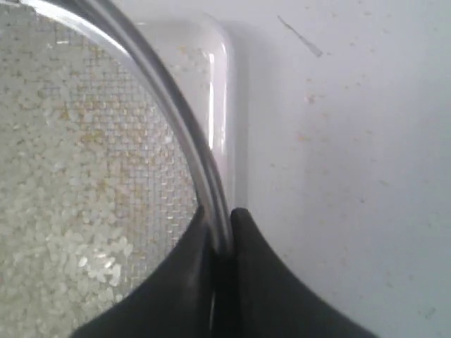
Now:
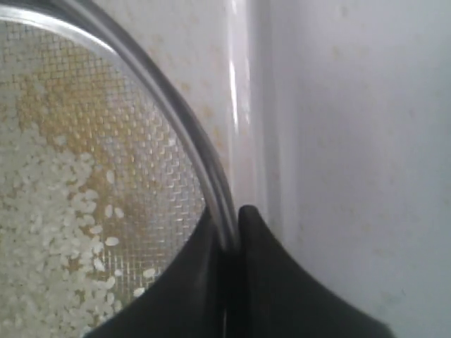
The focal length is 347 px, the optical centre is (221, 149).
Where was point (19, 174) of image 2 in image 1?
[26, 251]
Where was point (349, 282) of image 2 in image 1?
out of view
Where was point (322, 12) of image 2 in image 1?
[303, 98]
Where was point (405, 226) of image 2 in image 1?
[376, 296]
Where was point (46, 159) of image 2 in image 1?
[52, 237]
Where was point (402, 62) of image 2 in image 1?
[373, 146]
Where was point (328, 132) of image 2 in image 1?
[308, 206]
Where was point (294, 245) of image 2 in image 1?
hidden
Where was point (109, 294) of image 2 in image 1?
out of view
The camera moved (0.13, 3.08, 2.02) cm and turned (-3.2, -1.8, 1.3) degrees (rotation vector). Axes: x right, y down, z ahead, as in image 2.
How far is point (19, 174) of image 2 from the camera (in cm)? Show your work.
Match in image 1: (26, 251)
Lens distortion: small
Corrected for the turn = (26, 251) rotated by (3.2, 1.8, -1.3) degrees = (45, 233)
Disparity in y = 233 − 174 = 59 px
Pixels from centre = 233 − 149 = 84 px
Depth = (focal length × move down − pixels from centre × move ahead) ÷ disparity = (347 × 3.08 − 84 × 2.02) ÷ 59 = (1068.76 − 169.68) ÷ 59 = 899.08 ÷ 59 = 15.2 cm
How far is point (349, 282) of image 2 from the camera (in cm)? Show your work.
Match in image 1: out of view, so can't triangulate
Depth ≈ 18.4 cm
